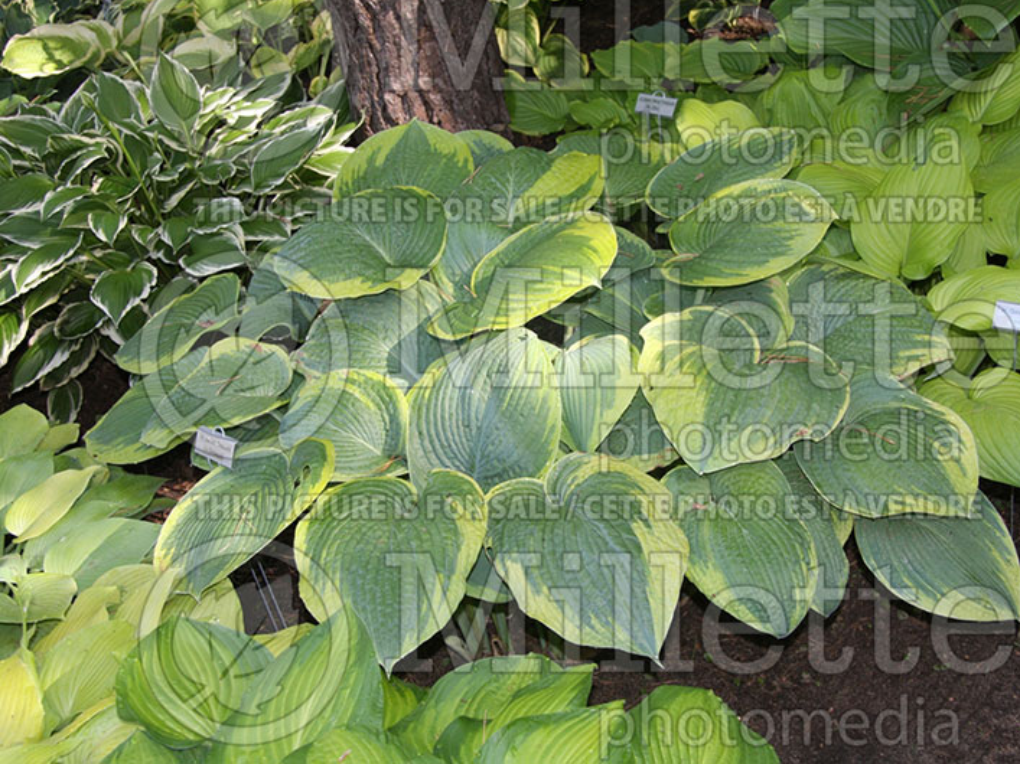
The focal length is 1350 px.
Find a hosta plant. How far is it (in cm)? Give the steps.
Position in the image: (563, 418)
Edges: (123, 361), (974, 440)
Span in the image = √((974 - 123)² + (440 - 361)²) = 855 px
Real span ≈ 91.5 cm
Depth = focal length · real span / span in the image = 1350 · 91.5 / 855 = 144.5 cm
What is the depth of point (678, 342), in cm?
146.1
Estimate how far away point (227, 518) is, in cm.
141.9
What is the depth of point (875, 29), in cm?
188.2
